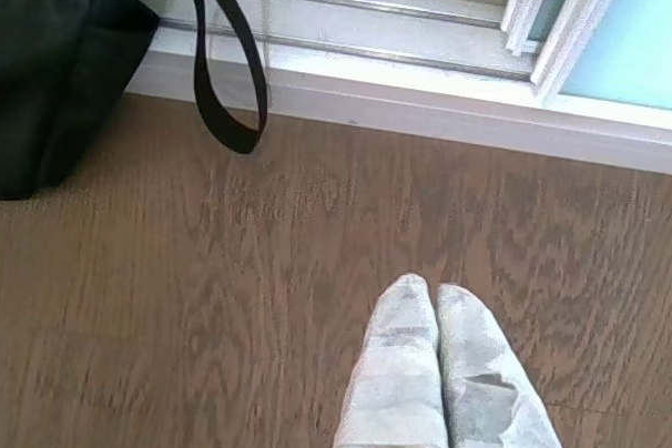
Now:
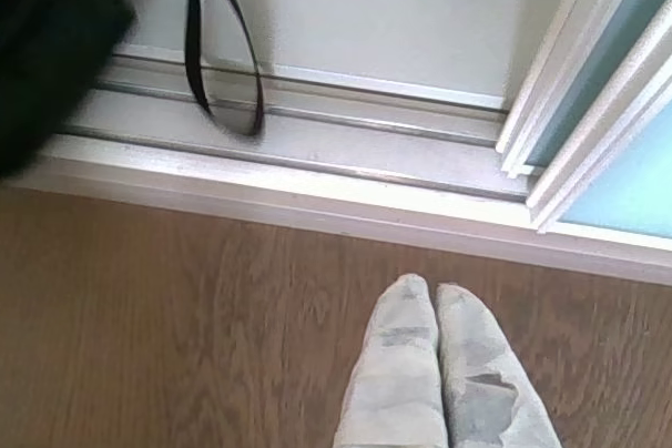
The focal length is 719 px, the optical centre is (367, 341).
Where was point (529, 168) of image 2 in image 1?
[532, 44]
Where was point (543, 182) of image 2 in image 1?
[544, 56]
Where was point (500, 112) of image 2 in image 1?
out of view
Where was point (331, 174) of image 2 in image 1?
[339, 53]
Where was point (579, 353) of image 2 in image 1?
[581, 237]
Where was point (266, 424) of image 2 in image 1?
[276, 306]
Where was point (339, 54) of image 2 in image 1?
out of view
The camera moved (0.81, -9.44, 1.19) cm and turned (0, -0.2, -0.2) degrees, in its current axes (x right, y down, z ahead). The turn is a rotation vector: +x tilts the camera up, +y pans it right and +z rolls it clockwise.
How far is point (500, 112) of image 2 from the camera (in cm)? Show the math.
Match in image 1: out of view, so can't triangulate
Depth by eye ≈ 53.1 cm
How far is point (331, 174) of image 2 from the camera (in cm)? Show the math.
Match in image 1: (339, 53)
Lens distortion: small
Corrected for the turn = (339, 53) rotated by (0, 0.2, 0.2) degrees = (343, 53)
Shift in y = 53 - 174 = -121 px
Pixels from centre = 53 - 341 = -288 px
Depth = (focal length * move down - pixels from centre * move ahead) / shift = (719 * (-9.44) - (-288) * 1.19) / (-121) = (-6787.36 - (-342.72)) / (-121) = -6444.64 / (-121) = 53.3 cm
